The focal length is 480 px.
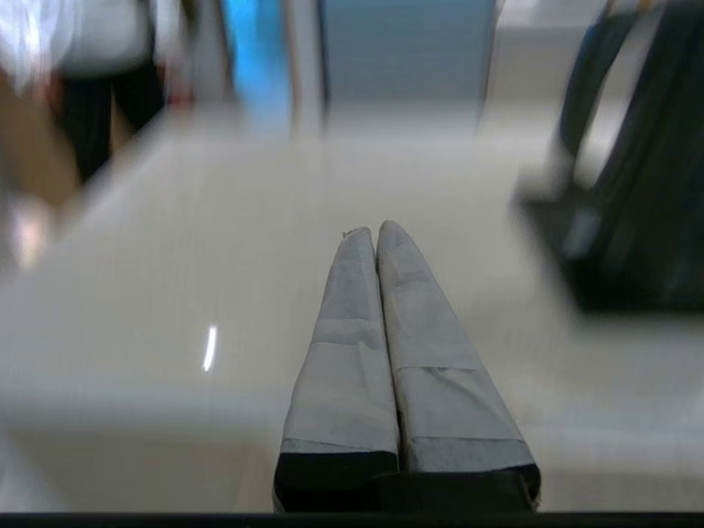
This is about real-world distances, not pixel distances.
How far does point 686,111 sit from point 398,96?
1.844m

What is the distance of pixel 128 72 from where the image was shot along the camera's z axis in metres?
1.553

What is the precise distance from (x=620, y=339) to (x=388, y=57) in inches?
72.81

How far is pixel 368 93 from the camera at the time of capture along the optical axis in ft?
6.900

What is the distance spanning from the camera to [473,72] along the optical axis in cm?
201.8

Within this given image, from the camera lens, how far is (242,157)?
663 mm

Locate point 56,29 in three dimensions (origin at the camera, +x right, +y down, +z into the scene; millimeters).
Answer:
(-889, -704, 1398)

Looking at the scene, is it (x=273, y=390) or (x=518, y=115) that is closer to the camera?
(x=273, y=390)

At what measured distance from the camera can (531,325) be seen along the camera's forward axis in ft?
1.357

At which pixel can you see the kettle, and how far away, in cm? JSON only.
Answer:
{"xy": [688, 162], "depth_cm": 37.5}

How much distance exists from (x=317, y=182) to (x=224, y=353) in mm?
284

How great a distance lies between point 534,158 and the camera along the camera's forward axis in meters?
0.654

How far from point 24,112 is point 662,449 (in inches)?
89.70

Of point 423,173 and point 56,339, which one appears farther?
point 423,173

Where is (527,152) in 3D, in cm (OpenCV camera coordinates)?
(24.1, -15.4, 67.0)

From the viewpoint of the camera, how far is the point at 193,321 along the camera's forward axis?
415 mm

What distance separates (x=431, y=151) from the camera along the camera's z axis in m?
0.673

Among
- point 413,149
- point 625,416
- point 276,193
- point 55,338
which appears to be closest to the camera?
point 625,416
